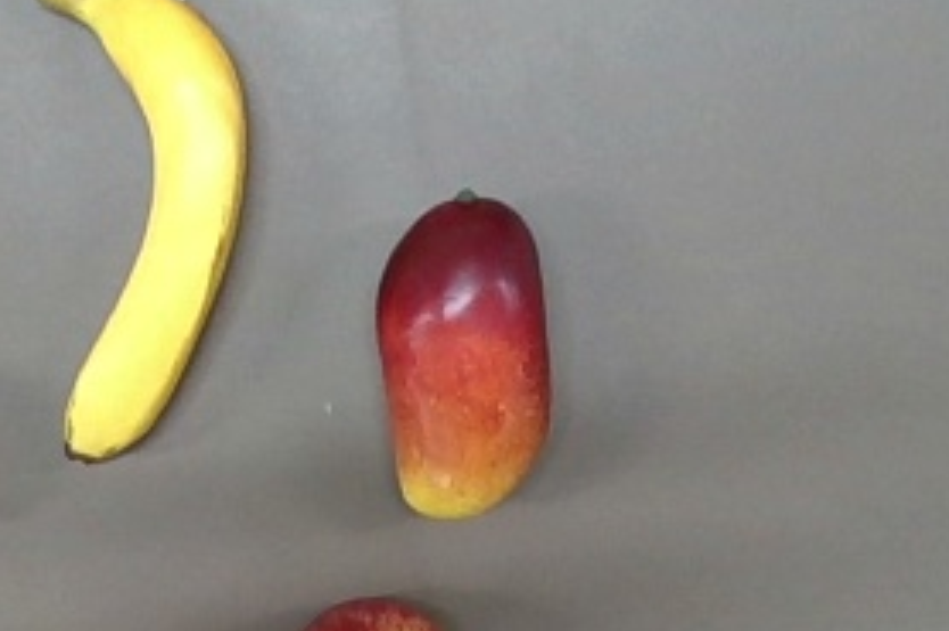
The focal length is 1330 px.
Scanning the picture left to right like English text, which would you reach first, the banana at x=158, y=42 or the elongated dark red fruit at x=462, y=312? the banana
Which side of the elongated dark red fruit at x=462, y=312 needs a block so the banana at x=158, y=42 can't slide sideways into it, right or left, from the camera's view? left
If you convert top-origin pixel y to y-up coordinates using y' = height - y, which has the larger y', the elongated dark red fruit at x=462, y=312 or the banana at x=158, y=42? the banana
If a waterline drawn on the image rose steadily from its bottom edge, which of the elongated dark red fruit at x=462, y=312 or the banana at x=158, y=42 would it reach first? the elongated dark red fruit
